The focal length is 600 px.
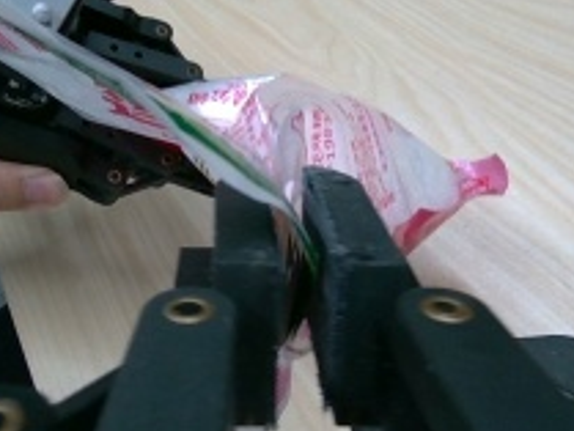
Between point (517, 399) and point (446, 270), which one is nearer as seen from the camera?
point (517, 399)

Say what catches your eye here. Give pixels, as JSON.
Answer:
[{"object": "bag", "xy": [352, 144]}]

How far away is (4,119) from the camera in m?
0.201

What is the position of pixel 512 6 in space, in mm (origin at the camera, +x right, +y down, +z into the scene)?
(139, -130, 376)

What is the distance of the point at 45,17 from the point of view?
15.8 centimetres

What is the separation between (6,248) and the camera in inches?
13.04

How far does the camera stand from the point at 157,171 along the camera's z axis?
0.745ft

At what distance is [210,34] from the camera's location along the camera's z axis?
41.6 cm

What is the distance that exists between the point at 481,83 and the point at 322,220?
283mm

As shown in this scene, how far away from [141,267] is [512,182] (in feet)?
0.623

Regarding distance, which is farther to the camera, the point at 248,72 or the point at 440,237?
the point at 248,72

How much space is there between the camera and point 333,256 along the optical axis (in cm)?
8.0

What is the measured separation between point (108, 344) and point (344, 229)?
0.747 feet

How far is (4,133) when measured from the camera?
0.202m

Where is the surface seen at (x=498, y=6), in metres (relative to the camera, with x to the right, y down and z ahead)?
(0.132, -0.131, 0.378)

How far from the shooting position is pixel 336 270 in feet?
0.259

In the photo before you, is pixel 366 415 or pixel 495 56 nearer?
pixel 366 415

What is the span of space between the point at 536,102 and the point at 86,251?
0.837 ft
